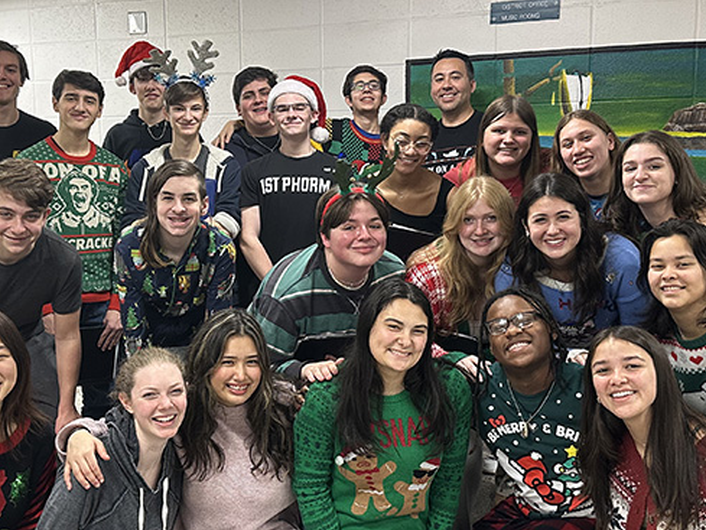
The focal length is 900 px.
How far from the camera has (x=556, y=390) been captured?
8.20ft

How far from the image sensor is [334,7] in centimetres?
460

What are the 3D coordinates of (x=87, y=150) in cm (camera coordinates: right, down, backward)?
(-99, -42, -328)

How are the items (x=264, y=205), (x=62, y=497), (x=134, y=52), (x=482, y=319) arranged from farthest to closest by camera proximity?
1. (x=134, y=52)
2. (x=264, y=205)
3. (x=482, y=319)
4. (x=62, y=497)

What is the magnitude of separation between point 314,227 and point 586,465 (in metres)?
1.33

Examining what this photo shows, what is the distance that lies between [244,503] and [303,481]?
0.18 meters

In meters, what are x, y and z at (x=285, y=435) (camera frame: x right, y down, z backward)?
(-0.19, 0.48, -2.50)

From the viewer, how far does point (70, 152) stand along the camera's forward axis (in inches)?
127

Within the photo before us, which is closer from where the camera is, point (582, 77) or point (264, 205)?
point (264, 205)

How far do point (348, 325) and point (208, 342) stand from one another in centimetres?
51

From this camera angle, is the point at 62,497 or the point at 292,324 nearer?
the point at 62,497

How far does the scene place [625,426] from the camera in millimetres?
2270

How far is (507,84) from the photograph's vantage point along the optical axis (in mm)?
4326

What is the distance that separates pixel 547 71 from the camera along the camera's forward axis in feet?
13.9

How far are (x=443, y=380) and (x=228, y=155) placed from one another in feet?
4.67

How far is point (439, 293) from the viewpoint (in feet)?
9.06

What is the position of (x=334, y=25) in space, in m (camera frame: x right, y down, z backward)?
(-0.10, -1.23, -4.61)

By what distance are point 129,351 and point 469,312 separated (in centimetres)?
111

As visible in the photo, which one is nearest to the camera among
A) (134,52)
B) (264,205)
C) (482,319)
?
(482,319)

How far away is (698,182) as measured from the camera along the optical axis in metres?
2.64

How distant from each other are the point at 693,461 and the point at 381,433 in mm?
789

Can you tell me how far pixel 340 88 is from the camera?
4679 mm
